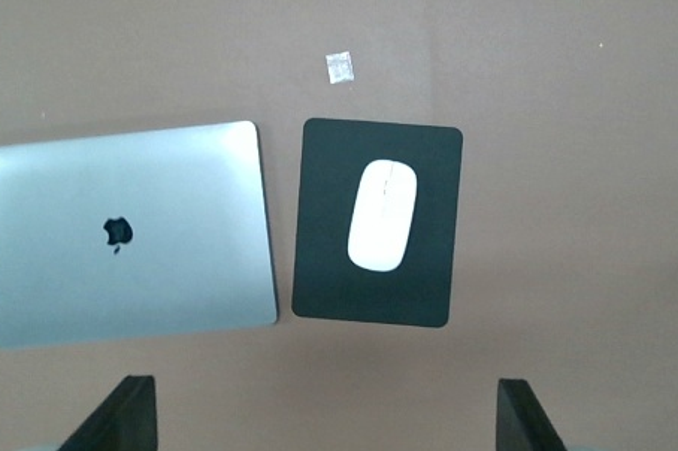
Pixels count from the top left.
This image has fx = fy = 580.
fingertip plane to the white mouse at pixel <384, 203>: 42.9 cm.
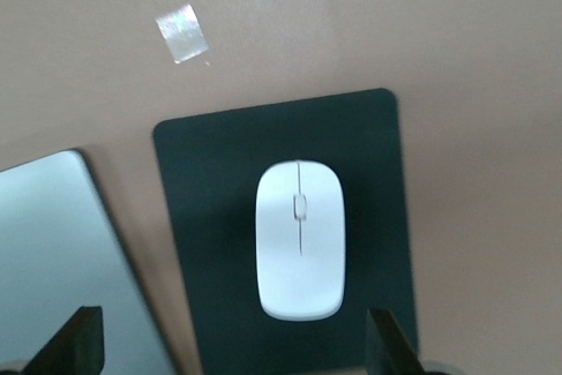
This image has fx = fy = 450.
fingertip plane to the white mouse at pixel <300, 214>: 13.6 cm.
